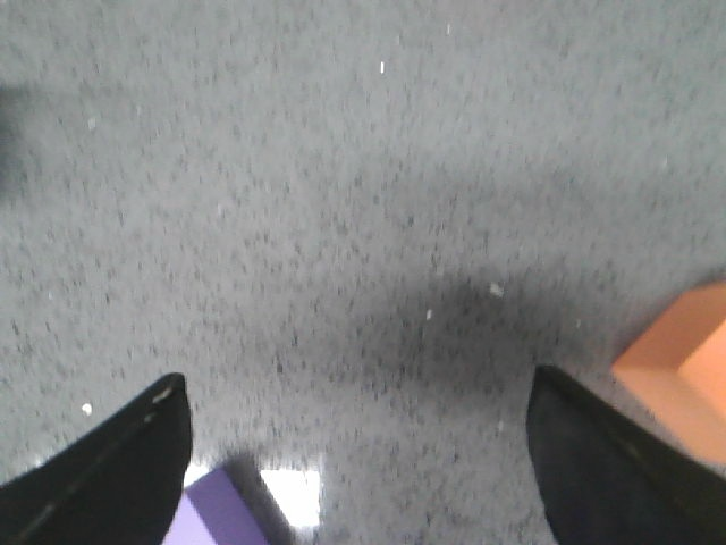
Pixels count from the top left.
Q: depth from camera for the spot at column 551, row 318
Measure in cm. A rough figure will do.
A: Approx. 29 centimeters
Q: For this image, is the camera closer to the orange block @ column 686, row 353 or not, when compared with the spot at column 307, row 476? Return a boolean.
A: True
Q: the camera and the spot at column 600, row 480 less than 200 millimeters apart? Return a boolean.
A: True
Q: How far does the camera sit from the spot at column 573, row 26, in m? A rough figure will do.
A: Approx. 0.32 meters
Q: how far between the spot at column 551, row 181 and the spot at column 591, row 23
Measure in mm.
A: Approx. 99 millimeters
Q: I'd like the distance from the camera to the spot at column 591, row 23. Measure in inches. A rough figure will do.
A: Approx. 13 inches
